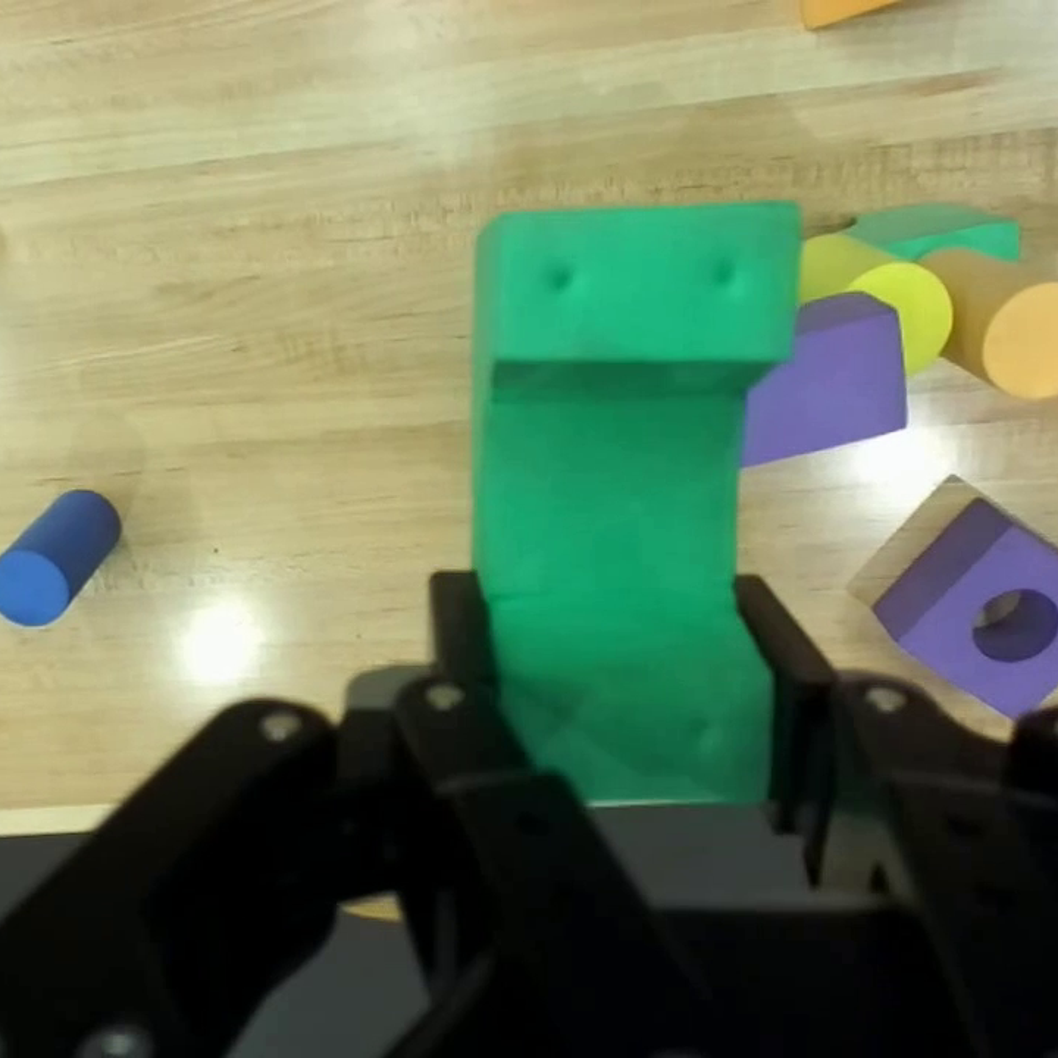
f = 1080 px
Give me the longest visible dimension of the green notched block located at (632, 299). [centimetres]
7.6 centimetres.

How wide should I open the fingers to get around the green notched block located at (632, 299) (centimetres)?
3.7 centimetres.

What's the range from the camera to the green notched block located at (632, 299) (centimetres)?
13.4 centimetres.

